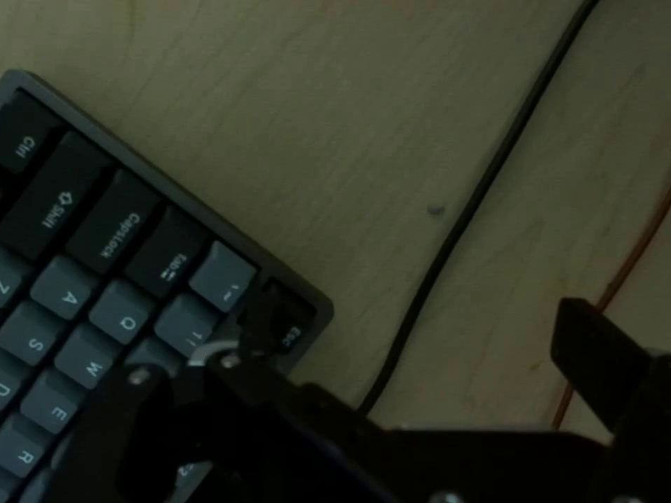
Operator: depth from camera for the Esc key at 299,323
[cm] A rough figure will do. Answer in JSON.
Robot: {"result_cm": 17}
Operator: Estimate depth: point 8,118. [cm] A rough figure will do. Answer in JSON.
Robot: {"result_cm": 15}
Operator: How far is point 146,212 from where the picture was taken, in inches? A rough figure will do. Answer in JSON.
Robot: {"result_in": 6}
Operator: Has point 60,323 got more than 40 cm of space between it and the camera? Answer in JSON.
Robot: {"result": false}
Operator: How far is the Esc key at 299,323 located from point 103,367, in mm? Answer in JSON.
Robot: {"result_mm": 65}
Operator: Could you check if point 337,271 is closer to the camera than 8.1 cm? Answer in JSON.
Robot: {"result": false}
